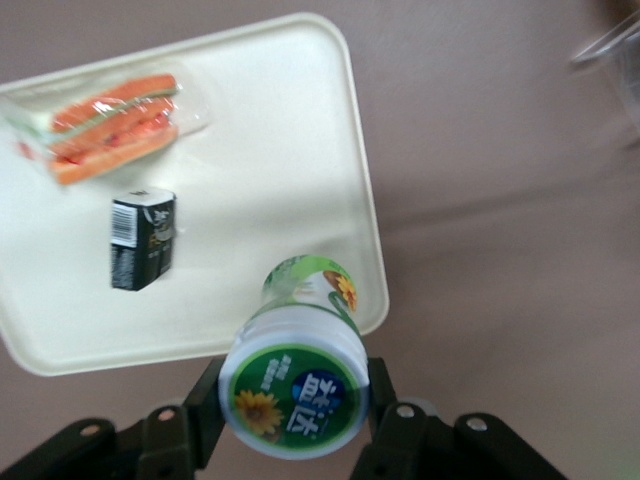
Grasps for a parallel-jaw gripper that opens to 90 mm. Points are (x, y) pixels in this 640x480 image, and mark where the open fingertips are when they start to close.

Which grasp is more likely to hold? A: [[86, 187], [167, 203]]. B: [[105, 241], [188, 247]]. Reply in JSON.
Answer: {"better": "B", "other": "blocked"}

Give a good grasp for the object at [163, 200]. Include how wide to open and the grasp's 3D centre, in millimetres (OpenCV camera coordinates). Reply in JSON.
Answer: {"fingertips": [[106, 202], [185, 269]], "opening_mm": 83, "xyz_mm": [-149, -4, 321]}

